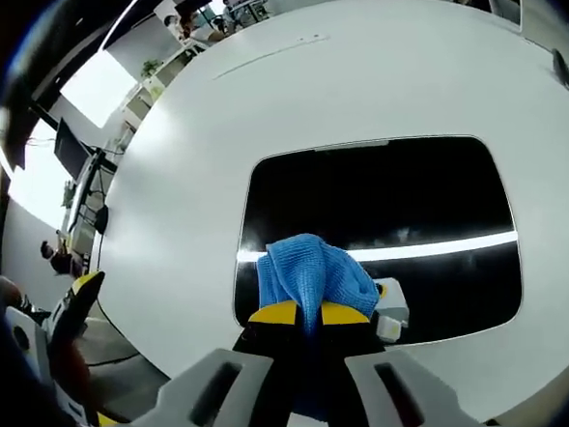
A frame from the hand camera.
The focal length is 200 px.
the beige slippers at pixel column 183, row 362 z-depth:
No beige slippers in this image.
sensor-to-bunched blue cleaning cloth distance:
101 millimeters.
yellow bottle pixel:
Not found.
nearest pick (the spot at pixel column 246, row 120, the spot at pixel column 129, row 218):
The spot at pixel column 246, row 120.
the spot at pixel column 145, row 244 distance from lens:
256 millimeters.
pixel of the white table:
column 383, row 72
